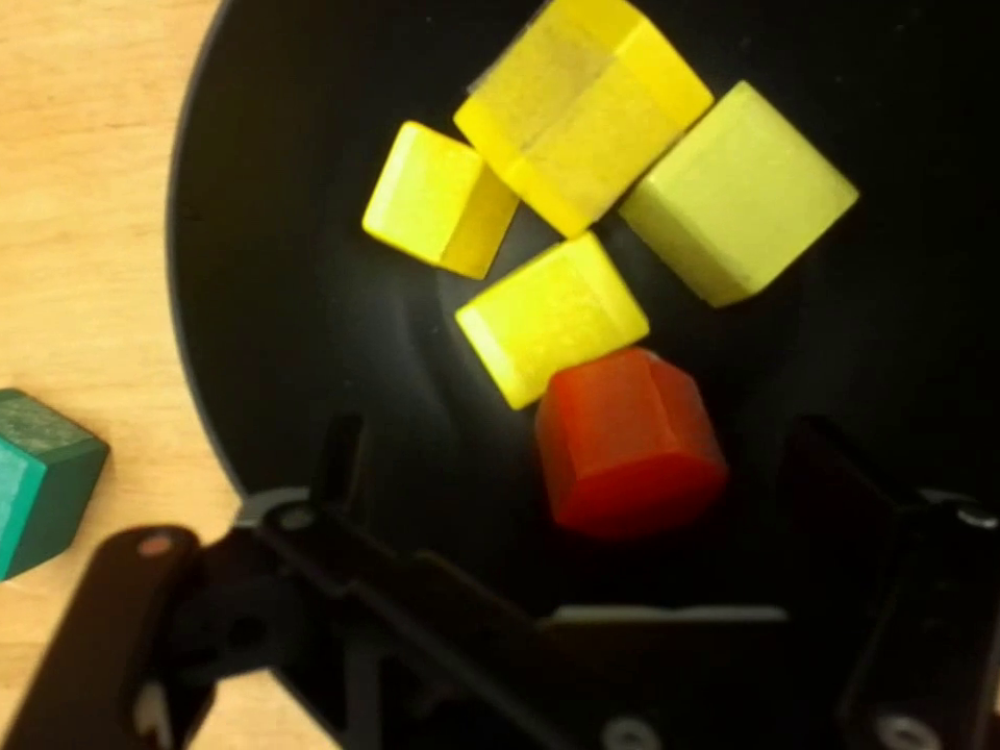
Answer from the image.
- What is the depth value of the little yellow block @ (427, 197), in centimetres?
= 17.3
- Does the pale block @ (746, 197) measure wider than 9.4 cm across? Yes or no?
= No
- What distance separates the big yellow block @ (582, 116) from the camera, in centimetres?
= 15.7
- Could you tell me the width of the little yellow block @ (427, 197), in centimetres?
= 3.4
